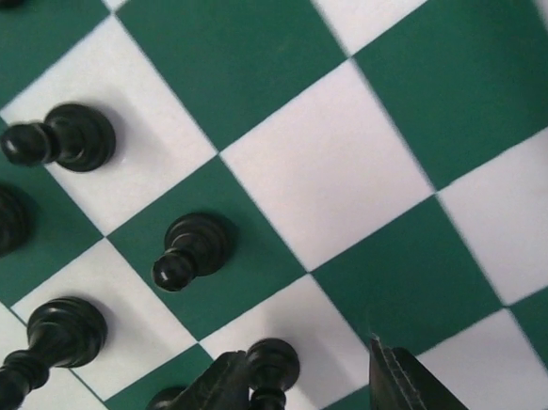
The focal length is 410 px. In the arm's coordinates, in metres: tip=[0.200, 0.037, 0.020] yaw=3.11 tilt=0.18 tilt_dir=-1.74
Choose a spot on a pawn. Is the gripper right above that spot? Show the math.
Pawn: at (71, 140)
Where the gripper would land: (317, 339)
Gap right in the image ≈ -0.051 m
Gap up in the image ≈ 0.054 m
Image right, in the arm's axes = (cos(yaw), sin(yaw)) = (cos(3.11), sin(3.11)) = (-1.000, 0.032)
Image up, in the arm's axes = (-sin(yaw), cos(yaw)) = (-0.032, -1.000)
Move = gap right × image right + gap up × image up = -0.051 × (-1.000, 0.032) + 0.054 × (-0.032, -1.000) = (0.049, -0.056) m
Target = tip + move = (0.200, 0.037) + (0.049, -0.056) = (0.249, -0.019) m
Length of the move = √(0.049² + (-0.056)²) = 0.074 m
Lined up (within 0.02 m)? 0.074 ≥ 0.02, so no
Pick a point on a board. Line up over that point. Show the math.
Board: at (442, 152)
Where the gripper would land: (317, 339)
Gap right in the image ≈ 0.029 m
Gap up in the image ≈ 0.049 m
Image right, in the arm's axes = (cos(yaw), sin(yaw)) = (cos(3.11), sin(3.11)) = (-1.000, 0.032)
Image up, in the arm's axes = (-sin(yaw), cos(yaw)) = (-0.032, -1.000)
Move = gap right × image right + gap up × image up = 0.029 × (-1.000, 0.032) + 0.049 × (-0.032, -1.000) = (-0.031, -0.048) m
Target = tip + move = (0.200, 0.037) + (-0.031, -0.048) = (0.169, -0.011) m
Length of the move = √((-0.031)² + (-0.048)²) = 0.057 m
Lined up to begin with (within 0.02 m)? 0.057 ≥ 0.02, so no
